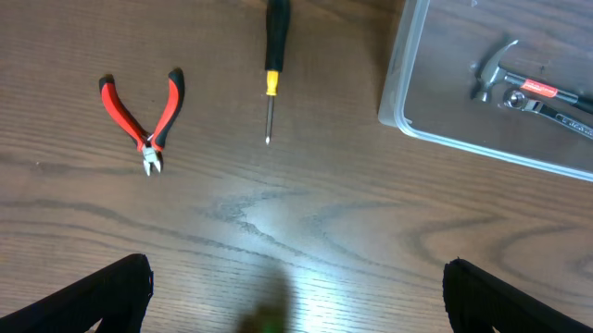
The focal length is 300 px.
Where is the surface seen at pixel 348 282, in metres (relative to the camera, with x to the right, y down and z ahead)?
(0.056, 0.131, 0.339)

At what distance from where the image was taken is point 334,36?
0.309m

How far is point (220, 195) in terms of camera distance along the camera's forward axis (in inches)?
12.83

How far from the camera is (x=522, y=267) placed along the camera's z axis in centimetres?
34.0

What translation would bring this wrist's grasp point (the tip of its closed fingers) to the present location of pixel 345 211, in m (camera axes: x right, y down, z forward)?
(0.051, 0.015, 0.234)

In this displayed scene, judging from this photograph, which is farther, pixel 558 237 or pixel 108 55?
pixel 558 237

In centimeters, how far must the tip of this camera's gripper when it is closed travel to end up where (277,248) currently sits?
24.6

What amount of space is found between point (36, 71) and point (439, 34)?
42.0 cm

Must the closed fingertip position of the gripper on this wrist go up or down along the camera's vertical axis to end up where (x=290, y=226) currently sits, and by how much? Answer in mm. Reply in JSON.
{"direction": "down", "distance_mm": 31}

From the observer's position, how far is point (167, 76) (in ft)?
1.022

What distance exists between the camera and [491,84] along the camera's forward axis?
0.314 m

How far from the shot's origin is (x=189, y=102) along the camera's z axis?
0.314 meters

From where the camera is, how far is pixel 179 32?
307 millimetres

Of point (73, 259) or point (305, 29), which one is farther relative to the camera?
point (73, 259)

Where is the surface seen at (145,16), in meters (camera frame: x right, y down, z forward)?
(-0.157, -0.154, 0.305)

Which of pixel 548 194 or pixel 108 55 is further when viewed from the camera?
pixel 548 194

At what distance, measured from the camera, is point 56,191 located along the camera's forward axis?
0.323 m

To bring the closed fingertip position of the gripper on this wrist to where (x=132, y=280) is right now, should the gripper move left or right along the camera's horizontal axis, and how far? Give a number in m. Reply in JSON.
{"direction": "left", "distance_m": 0.047}

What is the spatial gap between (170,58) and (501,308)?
0.333 meters

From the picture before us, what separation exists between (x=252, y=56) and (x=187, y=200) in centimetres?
16.7

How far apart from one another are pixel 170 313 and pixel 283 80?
290 mm

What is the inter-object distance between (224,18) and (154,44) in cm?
7.7

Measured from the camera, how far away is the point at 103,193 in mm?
324

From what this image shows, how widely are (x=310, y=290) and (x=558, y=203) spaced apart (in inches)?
11.52

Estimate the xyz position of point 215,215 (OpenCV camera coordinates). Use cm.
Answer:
(-9.1, 5.3, 32.8)
